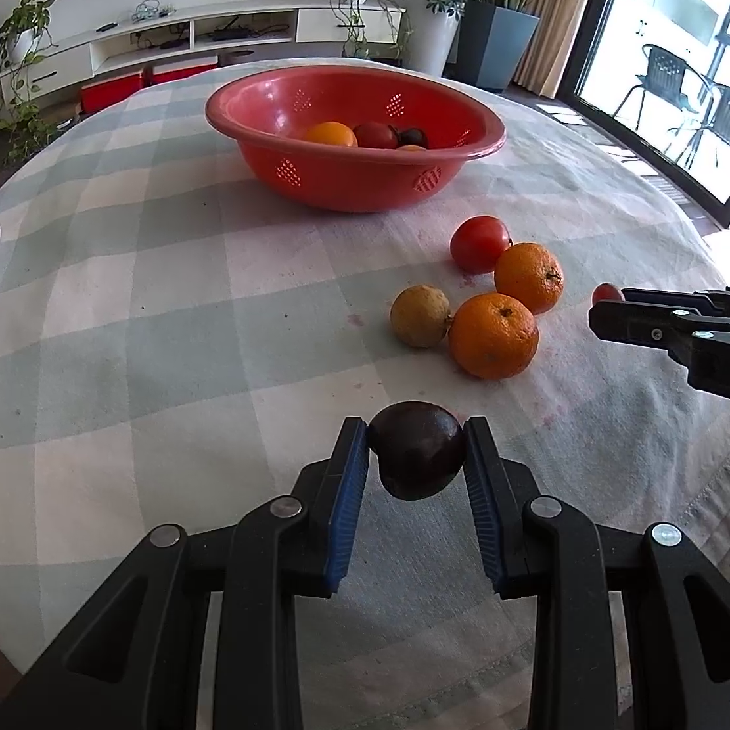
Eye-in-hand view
front-most of the orange @ (493, 337), the red colander bowl @ (267, 109): The orange
the yellow-brown round fruit @ (420, 319) grasp width: 1.0 in
the orange @ (493, 337) est. width: 1.5 in
far object the red tomato @ (483, 236) vs the yellow-brown round fruit @ (420, 319): The red tomato
